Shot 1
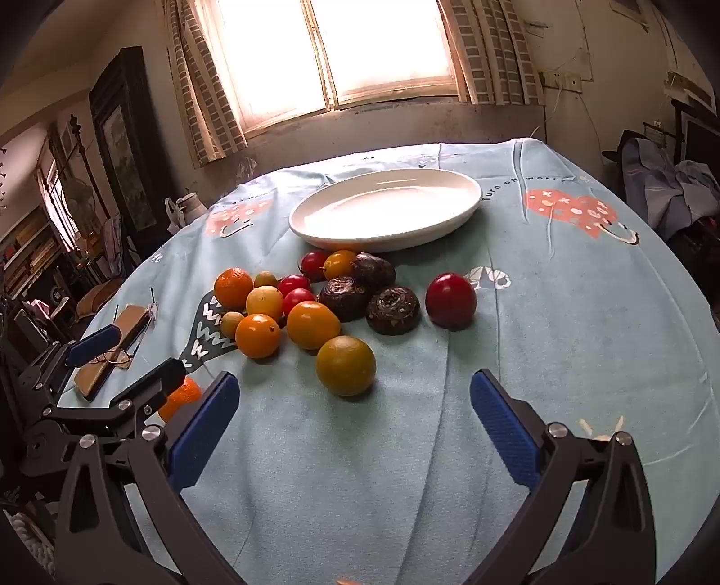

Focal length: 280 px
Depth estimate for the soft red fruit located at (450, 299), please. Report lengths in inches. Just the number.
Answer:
7.3
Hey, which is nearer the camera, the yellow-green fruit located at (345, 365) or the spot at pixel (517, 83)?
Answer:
yellow-green fruit located at (345, 365)
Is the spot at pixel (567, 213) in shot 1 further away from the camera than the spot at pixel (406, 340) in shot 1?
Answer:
Yep
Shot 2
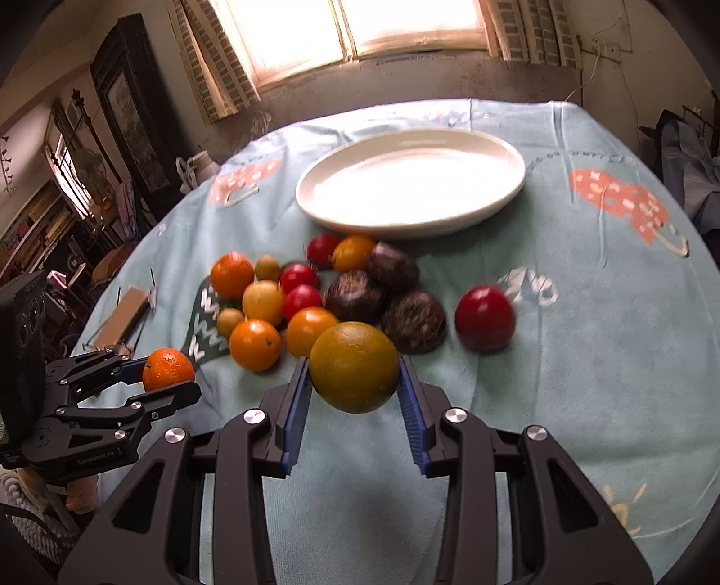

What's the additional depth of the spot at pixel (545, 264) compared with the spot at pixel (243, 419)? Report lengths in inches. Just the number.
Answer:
4.0
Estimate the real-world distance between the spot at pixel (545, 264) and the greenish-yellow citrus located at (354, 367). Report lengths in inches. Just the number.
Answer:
6.6
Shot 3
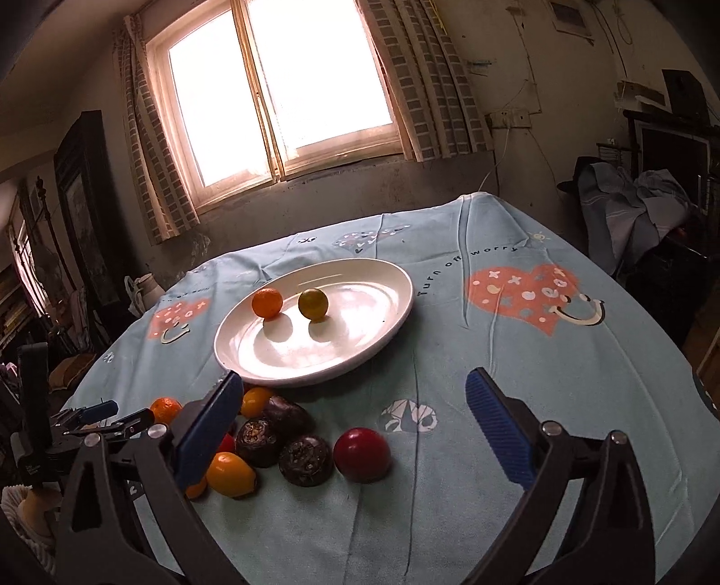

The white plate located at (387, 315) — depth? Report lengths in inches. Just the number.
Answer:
12.4
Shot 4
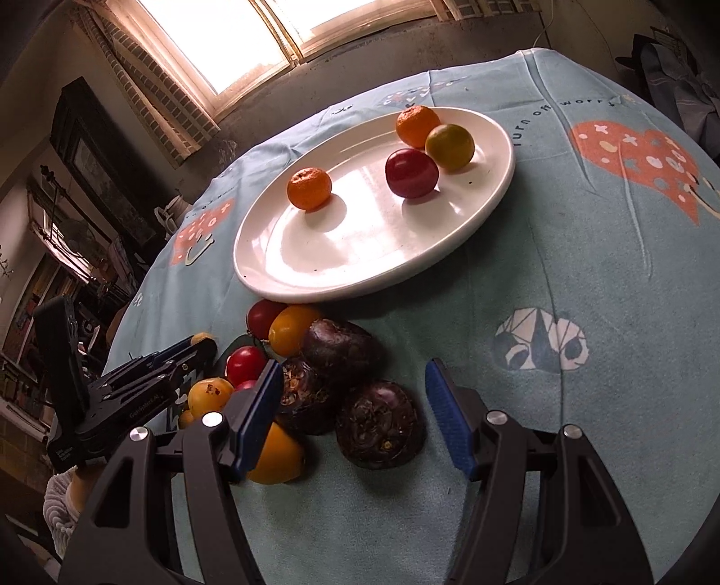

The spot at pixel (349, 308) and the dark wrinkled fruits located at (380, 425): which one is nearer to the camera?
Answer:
dark wrinkled fruits located at (380, 425)
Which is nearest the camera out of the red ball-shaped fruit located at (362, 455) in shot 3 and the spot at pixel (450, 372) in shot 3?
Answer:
red ball-shaped fruit located at (362, 455) in shot 3
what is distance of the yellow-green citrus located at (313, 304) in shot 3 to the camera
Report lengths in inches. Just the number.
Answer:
13.3
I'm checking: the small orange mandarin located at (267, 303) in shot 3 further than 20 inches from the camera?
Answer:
Nope
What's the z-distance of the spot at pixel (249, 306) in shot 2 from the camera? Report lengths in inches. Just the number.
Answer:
8.0
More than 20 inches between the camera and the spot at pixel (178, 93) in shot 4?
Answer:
Yep
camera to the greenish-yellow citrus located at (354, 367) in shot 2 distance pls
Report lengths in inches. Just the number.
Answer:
4.0
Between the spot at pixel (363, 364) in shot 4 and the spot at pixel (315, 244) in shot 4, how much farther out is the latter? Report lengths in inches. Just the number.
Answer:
4.0
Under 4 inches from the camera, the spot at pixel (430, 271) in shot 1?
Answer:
Nope
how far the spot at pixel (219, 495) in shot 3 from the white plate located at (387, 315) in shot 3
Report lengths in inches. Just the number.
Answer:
10.1
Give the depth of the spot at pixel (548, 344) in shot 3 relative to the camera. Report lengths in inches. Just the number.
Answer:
7.8
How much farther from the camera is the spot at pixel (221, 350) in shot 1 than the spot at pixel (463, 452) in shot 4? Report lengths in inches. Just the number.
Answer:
6.6
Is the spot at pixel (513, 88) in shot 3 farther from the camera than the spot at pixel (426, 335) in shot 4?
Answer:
Yep
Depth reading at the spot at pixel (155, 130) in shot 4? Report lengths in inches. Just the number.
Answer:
30.7
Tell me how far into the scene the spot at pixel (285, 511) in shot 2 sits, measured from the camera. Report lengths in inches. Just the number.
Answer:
4.7
